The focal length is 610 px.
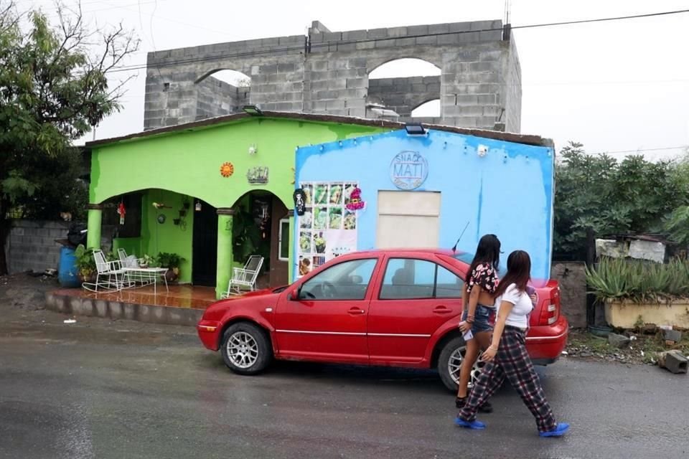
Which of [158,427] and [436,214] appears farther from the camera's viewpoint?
[436,214]

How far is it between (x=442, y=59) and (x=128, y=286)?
8.94 m

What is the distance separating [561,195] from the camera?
13.3m

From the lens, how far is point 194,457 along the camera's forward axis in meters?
4.57

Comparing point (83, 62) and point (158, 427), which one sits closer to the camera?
point (158, 427)

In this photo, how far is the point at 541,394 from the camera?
16.4 feet

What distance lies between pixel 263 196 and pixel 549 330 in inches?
324

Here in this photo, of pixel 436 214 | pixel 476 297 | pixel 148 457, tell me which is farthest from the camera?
pixel 436 214

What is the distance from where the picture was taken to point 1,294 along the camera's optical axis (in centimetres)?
1288

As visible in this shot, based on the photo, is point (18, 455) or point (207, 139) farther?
point (207, 139)

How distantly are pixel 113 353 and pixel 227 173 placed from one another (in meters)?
4.27

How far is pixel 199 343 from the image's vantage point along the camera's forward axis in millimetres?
9211

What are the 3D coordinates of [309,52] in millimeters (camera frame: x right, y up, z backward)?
(-920, 4674, -16078)

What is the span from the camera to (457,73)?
14453 millimetres

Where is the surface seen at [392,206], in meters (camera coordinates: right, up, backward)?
(0.80, 0.39, -10.23)

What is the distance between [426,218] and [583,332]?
3.02m

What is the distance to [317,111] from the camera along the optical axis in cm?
1596

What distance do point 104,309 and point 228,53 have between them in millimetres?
8972

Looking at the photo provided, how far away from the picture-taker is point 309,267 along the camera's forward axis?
10812 millimetres

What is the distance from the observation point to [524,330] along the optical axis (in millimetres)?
5094

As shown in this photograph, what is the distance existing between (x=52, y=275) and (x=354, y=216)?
8.27 meters

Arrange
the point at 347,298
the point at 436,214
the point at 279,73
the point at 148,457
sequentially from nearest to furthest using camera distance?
the point at 148,457
the point at 347,298
the point at 436,214
the point at 279,73

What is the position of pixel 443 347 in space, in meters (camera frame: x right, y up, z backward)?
(1.02, -1.22, -6.30)
